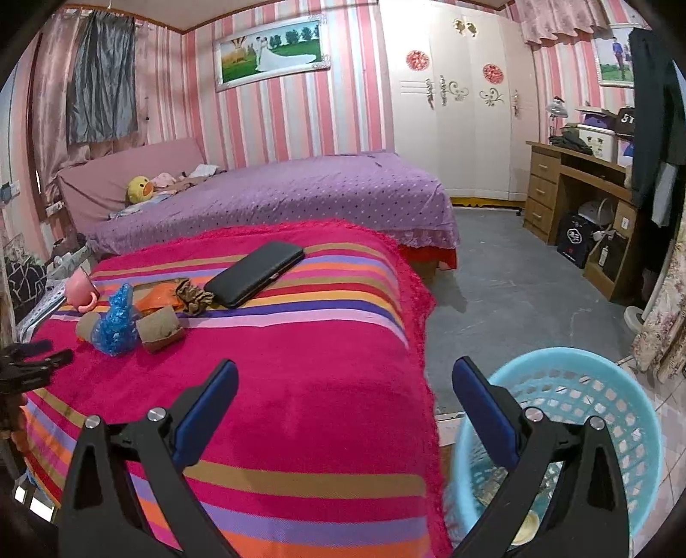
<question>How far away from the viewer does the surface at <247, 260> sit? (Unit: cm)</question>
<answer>38.5 cm</answer>
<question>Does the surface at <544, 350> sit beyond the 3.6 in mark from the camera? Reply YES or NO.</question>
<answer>YES</answer>
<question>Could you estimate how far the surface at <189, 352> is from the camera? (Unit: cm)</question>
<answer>25.1 cm</answer>
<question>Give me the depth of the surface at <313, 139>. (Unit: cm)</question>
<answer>260.9 cm</answer>
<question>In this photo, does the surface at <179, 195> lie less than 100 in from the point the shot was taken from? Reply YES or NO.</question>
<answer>YES</answer>
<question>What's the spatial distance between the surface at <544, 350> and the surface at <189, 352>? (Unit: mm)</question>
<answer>382 mm</answer>
